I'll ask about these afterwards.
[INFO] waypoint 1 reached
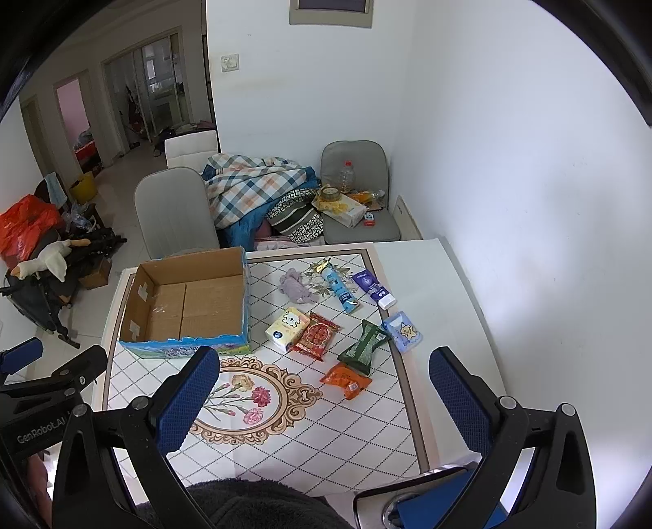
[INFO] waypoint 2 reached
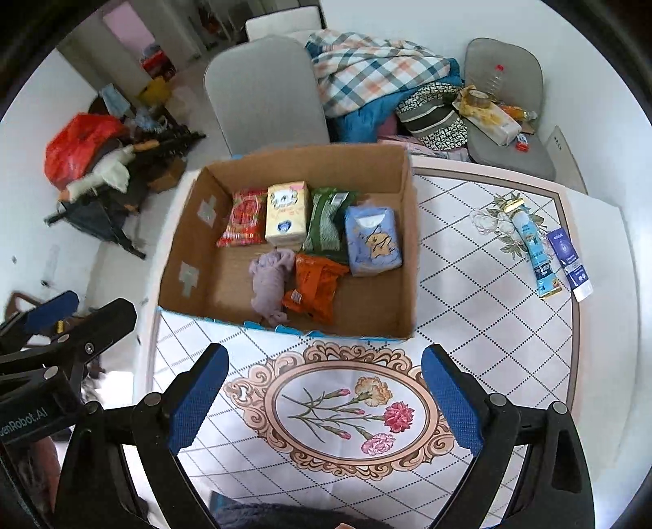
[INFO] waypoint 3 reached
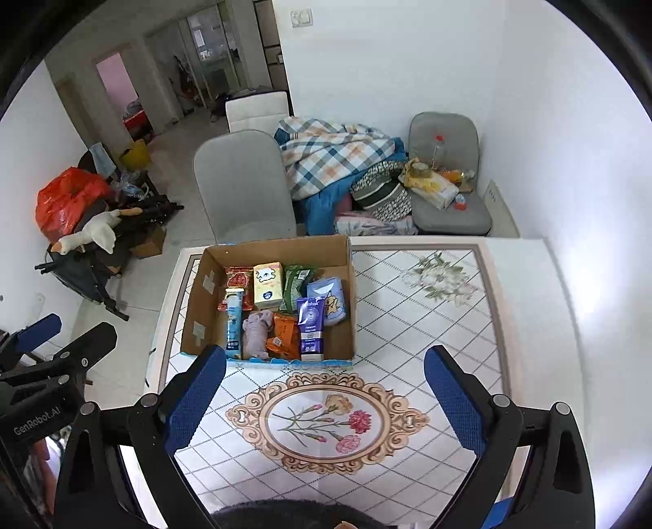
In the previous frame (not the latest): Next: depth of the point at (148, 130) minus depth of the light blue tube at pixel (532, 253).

104.8cm

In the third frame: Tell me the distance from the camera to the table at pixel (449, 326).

49.7cm

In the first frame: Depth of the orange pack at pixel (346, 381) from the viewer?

50.2cm

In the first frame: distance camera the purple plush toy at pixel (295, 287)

64.3cm

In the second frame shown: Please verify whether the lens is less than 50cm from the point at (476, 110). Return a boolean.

False

